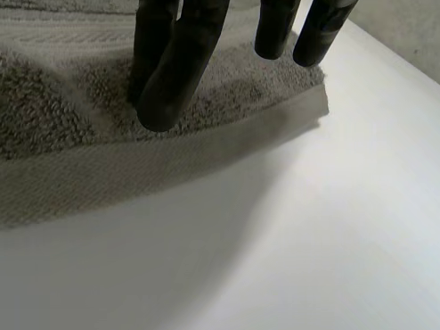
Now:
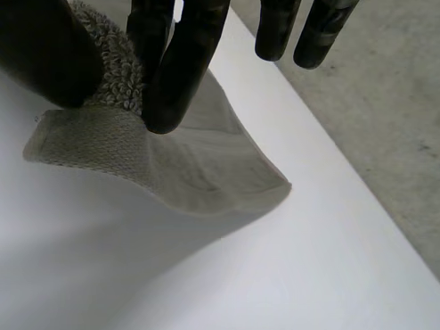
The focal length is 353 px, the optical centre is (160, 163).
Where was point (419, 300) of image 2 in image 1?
out of view
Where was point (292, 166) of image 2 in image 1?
[354, 52]
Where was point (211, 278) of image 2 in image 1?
[371, 161]
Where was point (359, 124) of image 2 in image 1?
[394, 3]
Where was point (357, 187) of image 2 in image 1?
[413, 71]
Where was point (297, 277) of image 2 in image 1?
[437, 152]
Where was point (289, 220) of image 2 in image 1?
[390, 99]
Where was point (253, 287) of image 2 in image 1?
[412, 166]
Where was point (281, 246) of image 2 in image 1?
[403, 123]
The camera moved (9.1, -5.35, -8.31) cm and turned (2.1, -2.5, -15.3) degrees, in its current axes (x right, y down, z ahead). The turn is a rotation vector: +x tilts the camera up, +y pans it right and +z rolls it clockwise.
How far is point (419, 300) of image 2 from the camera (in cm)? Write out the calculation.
Same point in image 1: out of view, so can't triangulate
Estimated depth ≈ 49.4 cm
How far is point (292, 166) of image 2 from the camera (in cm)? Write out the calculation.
Same point in image 1: (354, 52)
Lens distortion: small
Without the rotation = (354, 52) rotated by (-2.1, 2.5, 15.3) degrees = (394, 121)
Shift in x = 394 - 292 = 102 px
Pixels from centre = 394 - 160 = 234 px
Depth = (focal length · move right - pixels from centre · move ahead) / shift = (353 · 9.1 - 234 · (-8.31)) / 102 = (3212.3 - (-1944.54)) / 102 = 5156.84 / 102 = 50.6 cm
